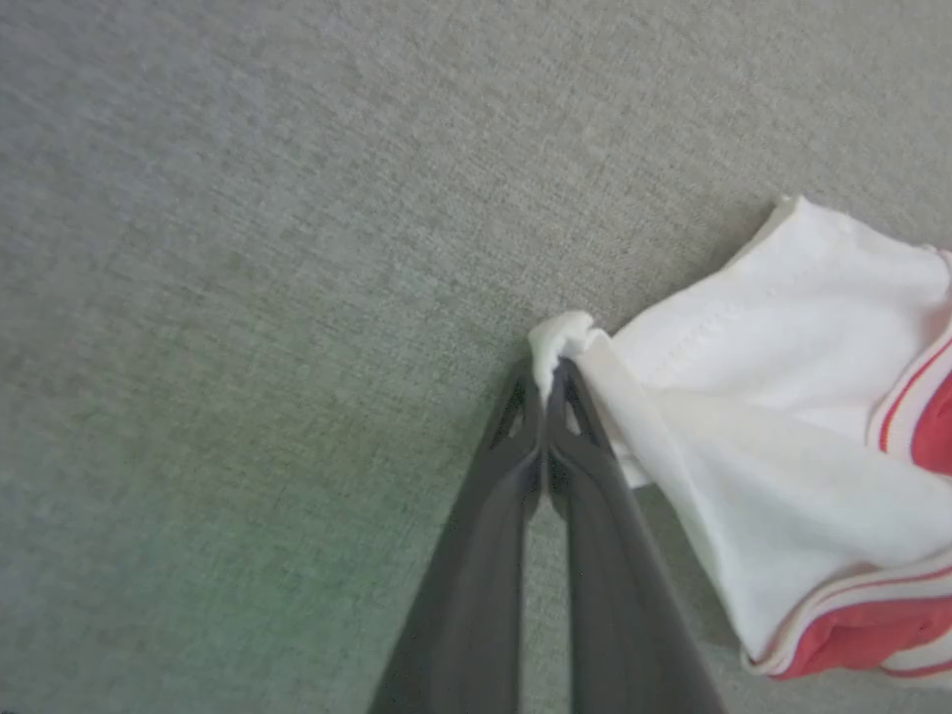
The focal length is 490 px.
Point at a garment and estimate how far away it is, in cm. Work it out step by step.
Pixel: (883, 398)
Edges: (846, 216), (846, 665)
Size in pixels = 665 - 216 = 449 px
True size: about 12.4 cm
Distance = focal length * true size / size in pixels = 490 * 12.4 / 449 = 13.5 cm
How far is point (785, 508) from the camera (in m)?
0.111
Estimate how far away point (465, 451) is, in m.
0.101
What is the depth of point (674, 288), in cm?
12.3
